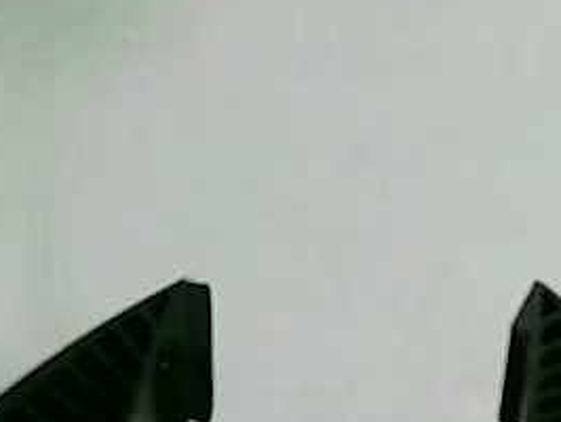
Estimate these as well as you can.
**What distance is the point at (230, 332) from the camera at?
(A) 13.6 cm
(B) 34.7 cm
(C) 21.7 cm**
C

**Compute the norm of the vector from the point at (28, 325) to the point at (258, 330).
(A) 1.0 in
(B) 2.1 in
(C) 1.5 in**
B

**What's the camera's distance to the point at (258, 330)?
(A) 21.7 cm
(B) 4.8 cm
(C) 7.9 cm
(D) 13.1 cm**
A

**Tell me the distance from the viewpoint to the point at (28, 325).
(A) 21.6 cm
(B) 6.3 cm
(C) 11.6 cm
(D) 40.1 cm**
A

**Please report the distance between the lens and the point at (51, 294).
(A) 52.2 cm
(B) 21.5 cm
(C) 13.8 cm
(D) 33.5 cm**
B

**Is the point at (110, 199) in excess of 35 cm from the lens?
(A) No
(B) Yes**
A

